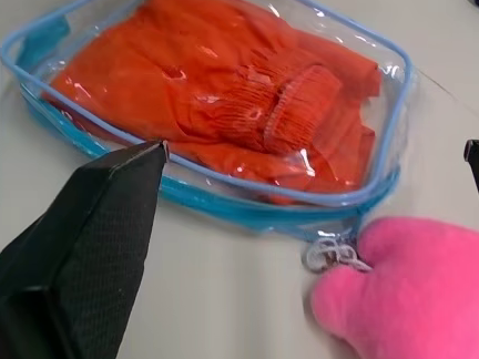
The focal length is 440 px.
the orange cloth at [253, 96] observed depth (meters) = 0.271
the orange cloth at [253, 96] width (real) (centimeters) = 19.7
